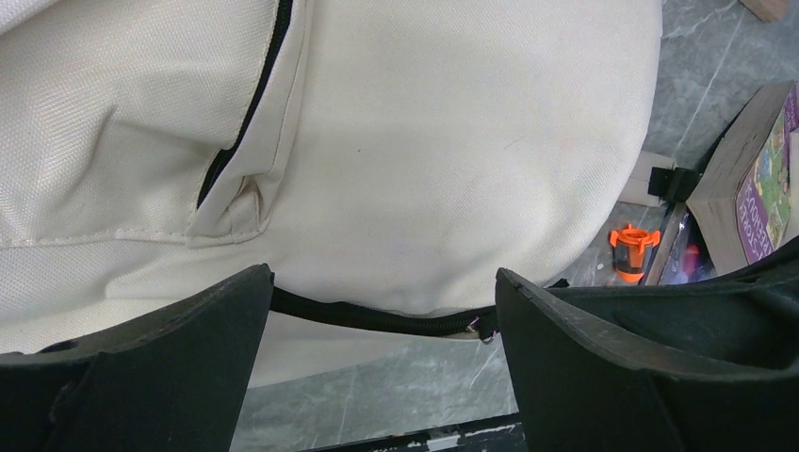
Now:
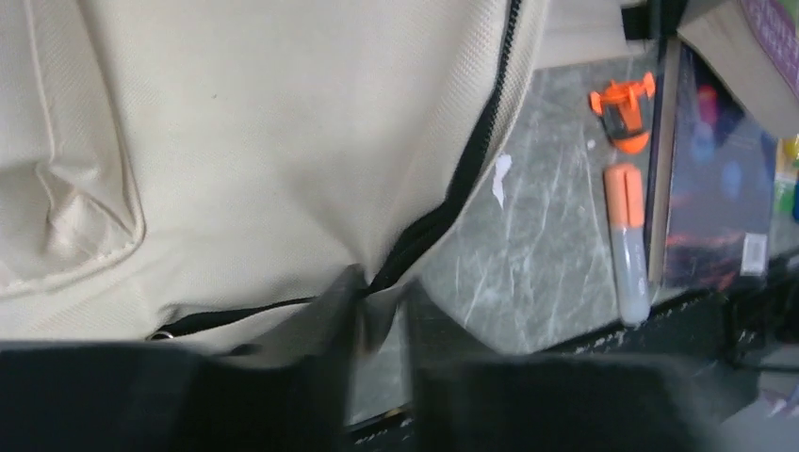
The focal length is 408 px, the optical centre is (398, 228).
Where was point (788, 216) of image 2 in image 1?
hidden
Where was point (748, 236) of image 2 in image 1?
hidden
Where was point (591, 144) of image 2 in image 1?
[600, 266]
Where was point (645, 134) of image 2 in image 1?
[641, 273]
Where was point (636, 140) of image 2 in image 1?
[633, 276]
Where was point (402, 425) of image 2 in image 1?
[410, 445]
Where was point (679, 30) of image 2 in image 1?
[687, 202]
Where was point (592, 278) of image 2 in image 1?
hidden
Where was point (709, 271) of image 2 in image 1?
hidden
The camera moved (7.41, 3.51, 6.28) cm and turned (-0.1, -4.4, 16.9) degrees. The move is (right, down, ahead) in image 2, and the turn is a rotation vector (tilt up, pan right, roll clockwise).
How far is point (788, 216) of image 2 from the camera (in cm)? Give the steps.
In image 1: hidden, so can't triangulate
Depth by eye ≈ 41.0 cm
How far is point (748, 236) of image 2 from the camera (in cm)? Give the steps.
In image 1: hidden, so can't triangulate
Depth by eye ≈ 34.2 cm
